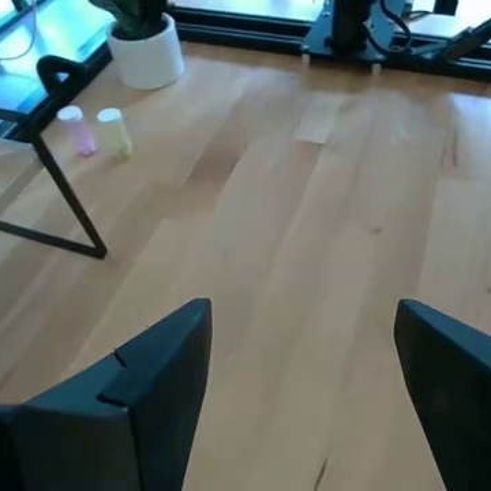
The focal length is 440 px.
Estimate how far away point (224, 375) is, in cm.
38.6
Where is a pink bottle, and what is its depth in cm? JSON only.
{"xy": [74, 130], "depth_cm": 54.2}
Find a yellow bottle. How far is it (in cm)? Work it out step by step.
Pixel: (111, 131)
Edge pixels: (105, 108), (121, 154)
Apparent size = √((121 − 105)² + (154 − 108)²) = 49 px
True size ≈ 6.0 cm
Distance = focal length × true size ÷ apparent size = 440 × 6.0 ÷ 49 = 53.9 cm
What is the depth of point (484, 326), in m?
0.398
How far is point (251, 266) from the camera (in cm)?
45.4
